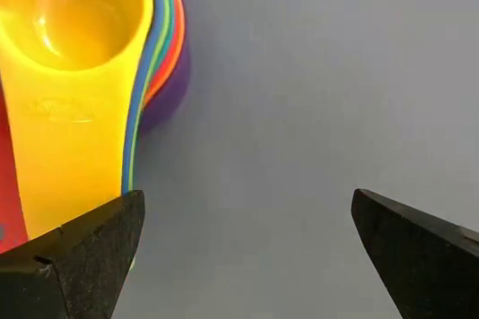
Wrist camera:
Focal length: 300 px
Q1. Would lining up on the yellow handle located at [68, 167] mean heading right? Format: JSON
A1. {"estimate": false}

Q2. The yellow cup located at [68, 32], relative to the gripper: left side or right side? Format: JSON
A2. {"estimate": "left"}

